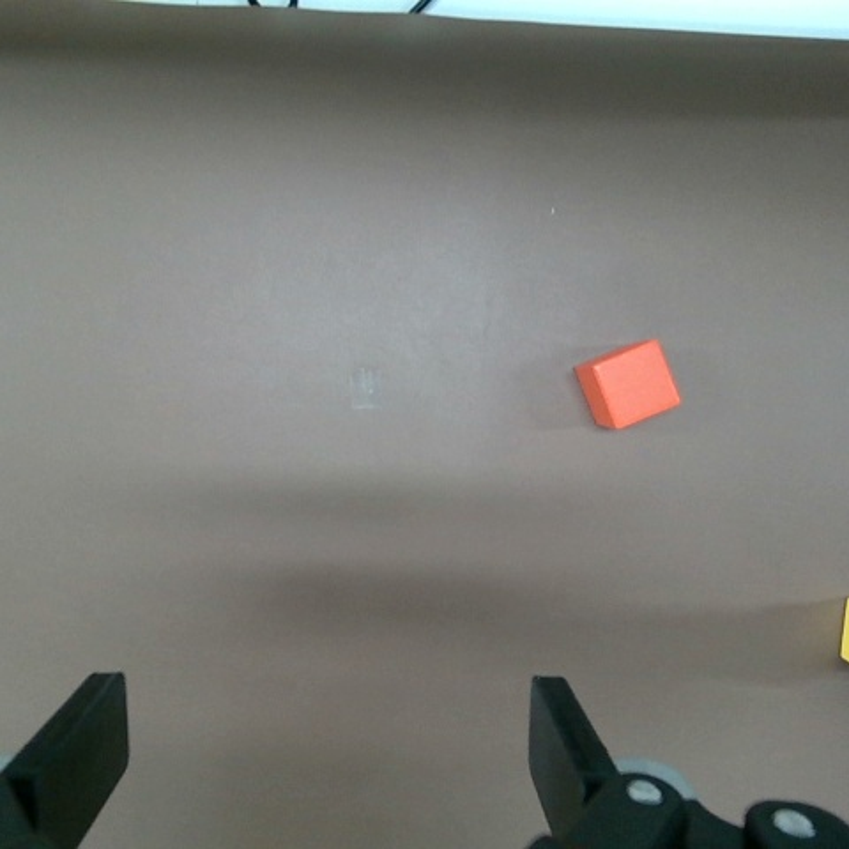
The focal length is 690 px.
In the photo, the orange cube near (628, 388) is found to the right of the gripper.
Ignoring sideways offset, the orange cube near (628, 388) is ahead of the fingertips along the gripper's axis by 32.6 cm.
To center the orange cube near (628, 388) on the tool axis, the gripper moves 19.0 cm right and 6.5 cm up.
